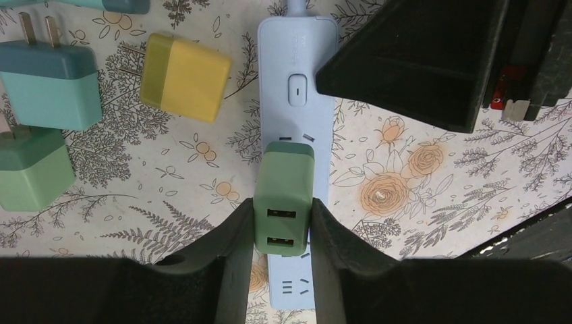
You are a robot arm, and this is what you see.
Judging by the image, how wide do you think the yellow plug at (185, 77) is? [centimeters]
4.4 centimeters

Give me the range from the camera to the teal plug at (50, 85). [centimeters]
15.9 centimeters

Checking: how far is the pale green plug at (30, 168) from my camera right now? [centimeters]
17.1 centimeters

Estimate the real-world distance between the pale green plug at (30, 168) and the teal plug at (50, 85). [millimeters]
53 millimeters

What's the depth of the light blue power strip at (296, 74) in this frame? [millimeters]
161 millimeters

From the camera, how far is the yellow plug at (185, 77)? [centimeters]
16.1 centimeters

